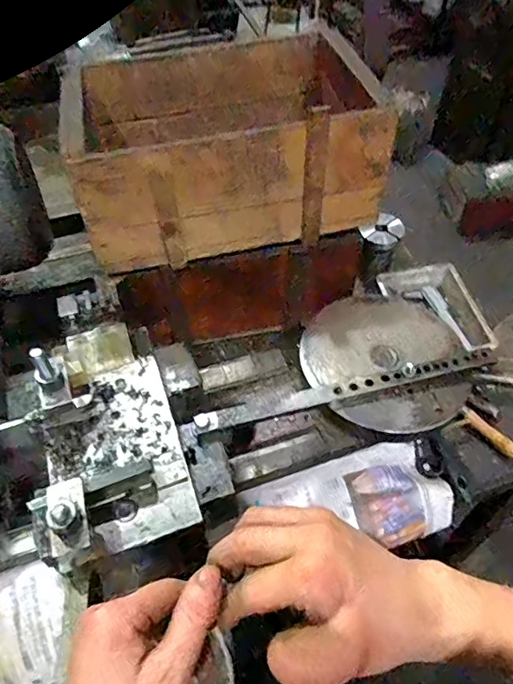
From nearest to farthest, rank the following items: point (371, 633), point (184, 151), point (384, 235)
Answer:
point (371, 633), point (184, 151), point (384, 235)

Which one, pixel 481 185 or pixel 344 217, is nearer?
pixel 344 217

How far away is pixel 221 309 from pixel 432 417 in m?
0.330

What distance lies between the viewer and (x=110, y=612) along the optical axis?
0.266 meters

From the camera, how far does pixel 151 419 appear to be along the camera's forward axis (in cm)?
46.9

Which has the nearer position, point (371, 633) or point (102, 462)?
point (371, 633)

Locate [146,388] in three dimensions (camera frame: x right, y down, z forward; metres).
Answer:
(-0.105, 0.045, 0.488)

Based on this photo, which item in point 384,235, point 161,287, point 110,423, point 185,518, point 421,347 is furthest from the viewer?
point 384,235

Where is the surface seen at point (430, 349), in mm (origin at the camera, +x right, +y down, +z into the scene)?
(199, 8, 581)

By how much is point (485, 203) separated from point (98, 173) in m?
1.923

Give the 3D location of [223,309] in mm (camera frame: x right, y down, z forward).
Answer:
(-48, -46, 728)

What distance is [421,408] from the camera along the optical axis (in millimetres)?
536

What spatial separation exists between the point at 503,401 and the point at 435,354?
18.0cm

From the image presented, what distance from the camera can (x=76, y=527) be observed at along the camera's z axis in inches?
14.15

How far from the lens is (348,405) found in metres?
0.532

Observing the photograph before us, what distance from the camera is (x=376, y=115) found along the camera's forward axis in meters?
0.543

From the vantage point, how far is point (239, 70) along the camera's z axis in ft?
2.272

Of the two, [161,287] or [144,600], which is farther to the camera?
[161,287]

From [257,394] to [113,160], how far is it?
298mm

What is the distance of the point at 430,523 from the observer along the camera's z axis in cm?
60.0

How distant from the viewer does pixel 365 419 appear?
52.9 cm

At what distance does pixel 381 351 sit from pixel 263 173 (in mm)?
240

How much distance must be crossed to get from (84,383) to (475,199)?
197.1 centimetres
